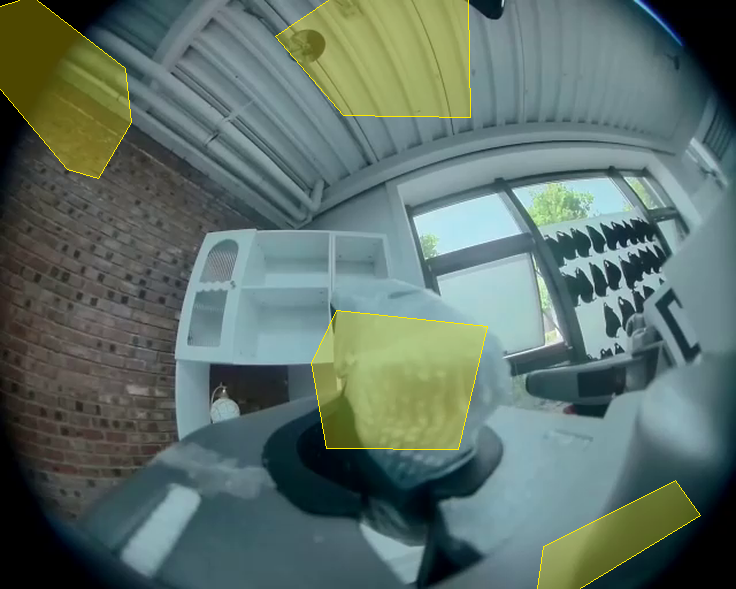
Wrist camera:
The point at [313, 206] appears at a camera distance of 1.33 meters.
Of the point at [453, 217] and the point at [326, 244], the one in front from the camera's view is the point at [326, 244].
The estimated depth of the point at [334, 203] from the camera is 1.52 meters.
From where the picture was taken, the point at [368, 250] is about 1.00 meters away.
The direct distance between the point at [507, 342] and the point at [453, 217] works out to 1.12 meters.
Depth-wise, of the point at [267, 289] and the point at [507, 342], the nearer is the point at [267, 289].
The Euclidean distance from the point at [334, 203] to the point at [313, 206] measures 0.27 meters.
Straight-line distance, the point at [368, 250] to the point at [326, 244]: 0.25 meters.
